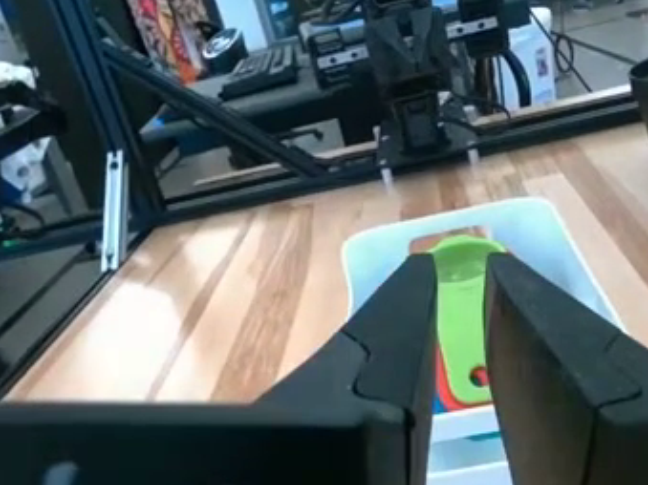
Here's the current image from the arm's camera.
The gap from the gripper tips to the white basket at [467, 468] is around 16 cm.
